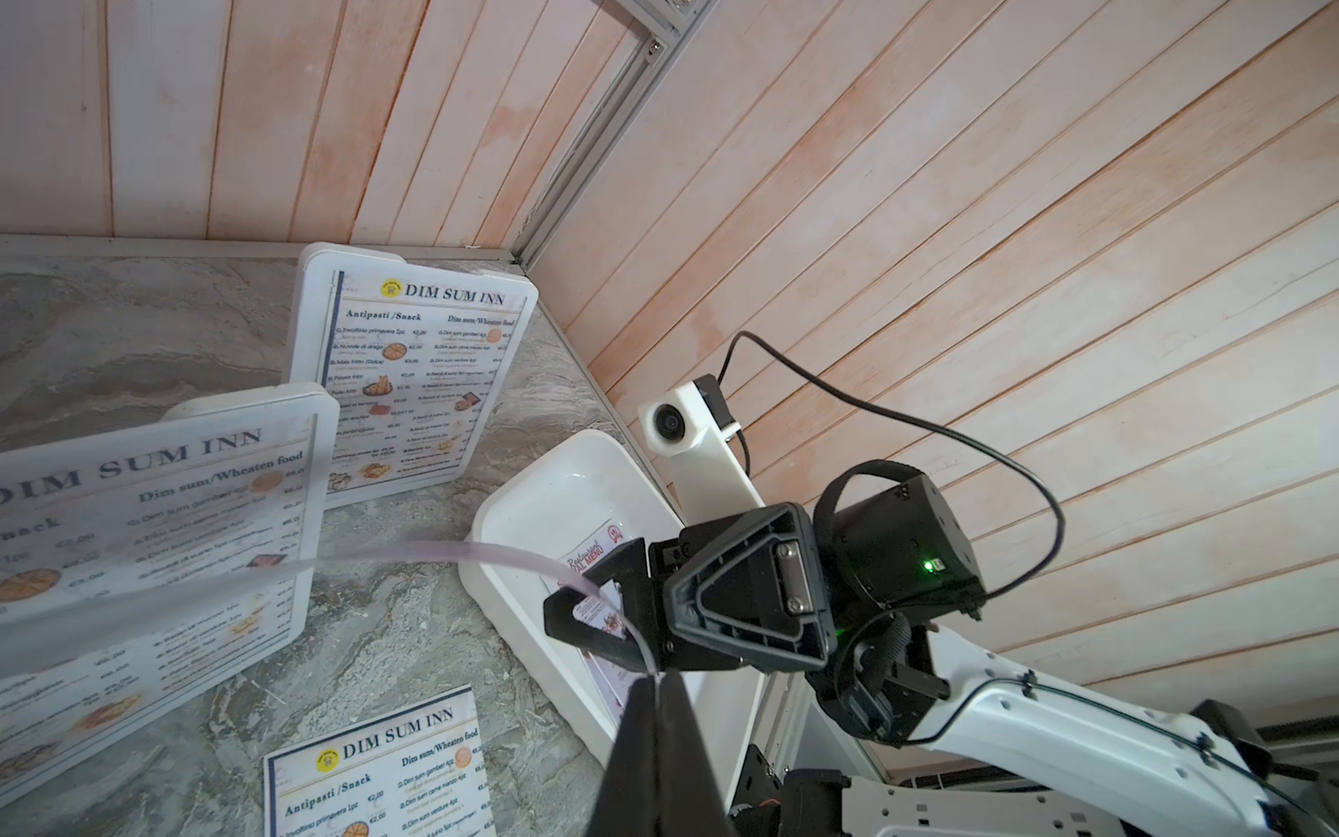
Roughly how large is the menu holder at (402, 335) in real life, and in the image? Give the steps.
True size ≈ 16.7 cm
Edges: (287, 367), (494, 404)
Size in the image = sqrt((494 - 287)^2 + (404 - 367)^2) = 210 px
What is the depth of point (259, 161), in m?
0.43
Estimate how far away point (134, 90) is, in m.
0.34
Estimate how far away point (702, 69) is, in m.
0.60
